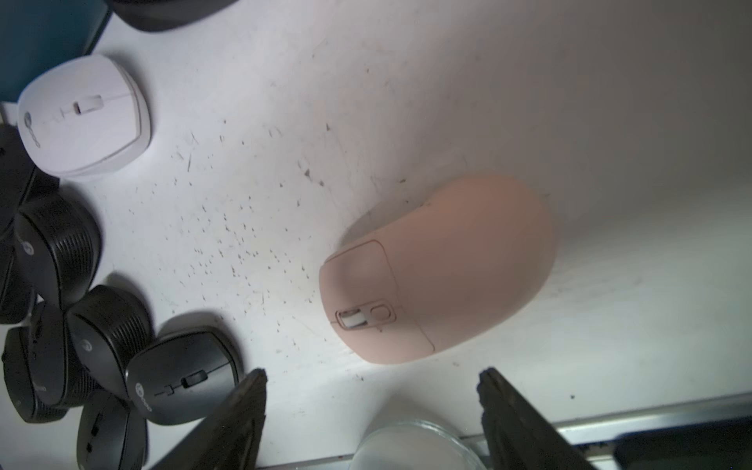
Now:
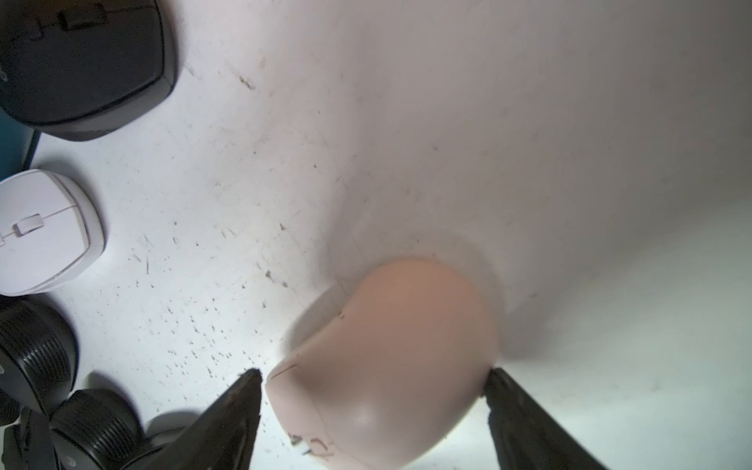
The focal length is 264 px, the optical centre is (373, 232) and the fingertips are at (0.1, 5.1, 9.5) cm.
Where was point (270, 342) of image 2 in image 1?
[299, 240]
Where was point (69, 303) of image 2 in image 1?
[101, 201]
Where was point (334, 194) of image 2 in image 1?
[381, 97]
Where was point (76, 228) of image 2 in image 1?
[132, 114]
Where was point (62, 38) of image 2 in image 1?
out of view
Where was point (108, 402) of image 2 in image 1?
[128, 298]
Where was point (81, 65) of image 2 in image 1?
out of view
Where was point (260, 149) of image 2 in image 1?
[319, 53]
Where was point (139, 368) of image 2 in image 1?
[162, 268]
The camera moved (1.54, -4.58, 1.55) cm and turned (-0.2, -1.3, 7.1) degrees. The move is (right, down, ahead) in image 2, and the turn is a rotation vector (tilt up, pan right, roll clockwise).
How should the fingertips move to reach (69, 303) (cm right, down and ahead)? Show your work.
Match in image 1: (101, 201)
Lens distortion: small, but non-square pixels can throw off triangulation
Estimated depth ≈ 19.3 cm
Right of the camera ≈ -22.3 cm
Down from the camera ≈ 4.9 cm
Offset = (right, down, depth) - fingertips = (-22.3, 4.9, 19.3) - (0.1, 5.1, 9.5) = (-22.4, -0.2, 9.8) cm
Between the fingers? no
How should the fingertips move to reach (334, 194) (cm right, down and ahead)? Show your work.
Match in image 1: (381, 97)
Lens distortion: small, but non-square pixels can throw off triangulation
Estimated depth ≈ 11.0 cm
Right of the camera = (x - centre x) × depth / focal length = (334 - 373) × 11.0 / 264 = -1.6 cm
Down from the camera = (y - centre y) × depth / focal length = (194 - 232) × 11.0 / 264 = -1.6 cm
Offset = (right, down, depth) - fingertips = (-1.6, -1.6, 11.0) - (0.1, 5.1, 9.5) = (-1.7, -6.7, 1.5) cm
Between the fingers? no
